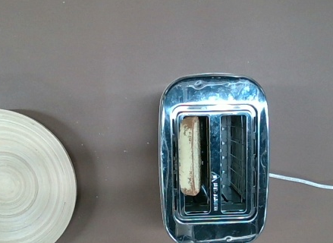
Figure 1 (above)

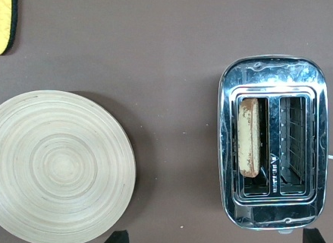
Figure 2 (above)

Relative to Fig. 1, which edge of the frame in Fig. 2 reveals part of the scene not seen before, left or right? left
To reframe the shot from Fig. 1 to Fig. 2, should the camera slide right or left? left
